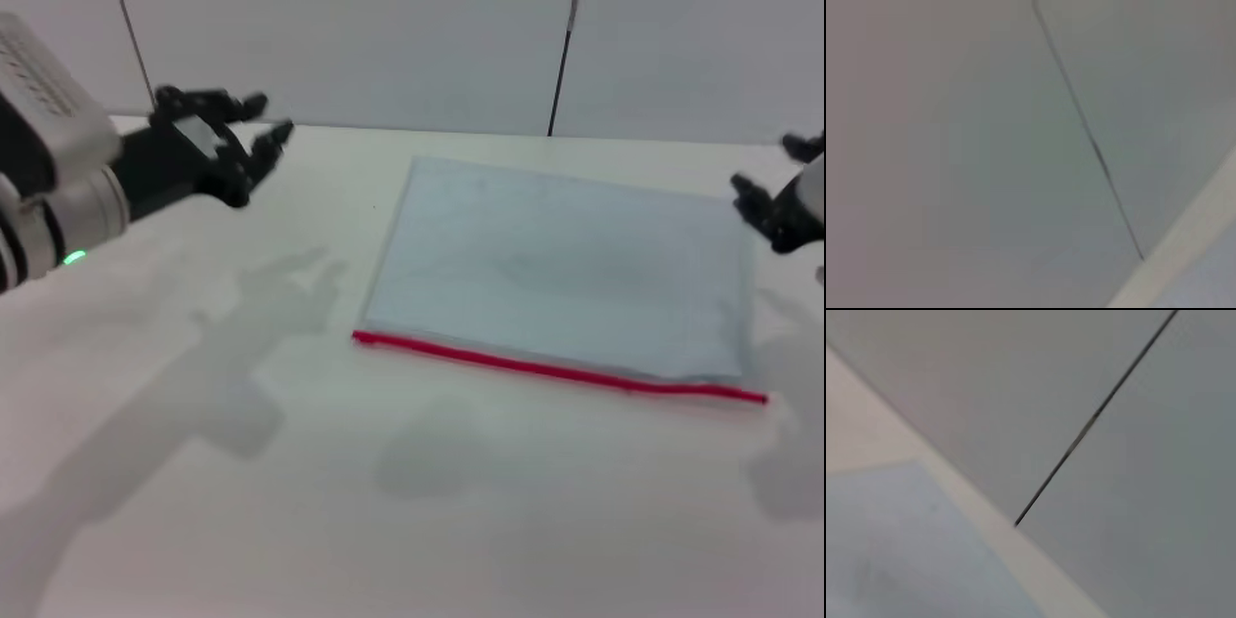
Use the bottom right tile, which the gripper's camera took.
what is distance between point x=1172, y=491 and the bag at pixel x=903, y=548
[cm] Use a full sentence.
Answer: The distance from point x=1172, y=491 to the bag at pixel x=903, y=548 is 25.4 cm.
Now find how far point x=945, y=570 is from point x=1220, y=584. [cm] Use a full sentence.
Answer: The vector from point x=1220, y=584 to point x=945, y=570 has a length of 25.8 cm.
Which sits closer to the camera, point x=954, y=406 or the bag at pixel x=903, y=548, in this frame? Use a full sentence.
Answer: Out of point x=954, y=406 and the bag at pixel x=903, y=548, closest to the camera is the bag at pixel x=903, y=548.
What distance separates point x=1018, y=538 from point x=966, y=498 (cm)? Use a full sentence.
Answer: The distance of point x=1018, y=538 from point x=966, y=498 is about 7.6 cm.
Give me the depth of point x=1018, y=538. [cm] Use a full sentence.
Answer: The depth at point x=1018, y=538 is 44.8 cm.
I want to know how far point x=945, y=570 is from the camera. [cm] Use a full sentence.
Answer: From the look of it, point x=945, y=570 is 36.1 cm from the camera.
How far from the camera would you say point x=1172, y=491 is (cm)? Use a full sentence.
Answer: The depth at point x=1172, y=491 is 36.8 cm.
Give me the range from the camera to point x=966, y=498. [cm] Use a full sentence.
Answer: The z-distance from the camera to point x=966, y=498 is 45.1 cm.
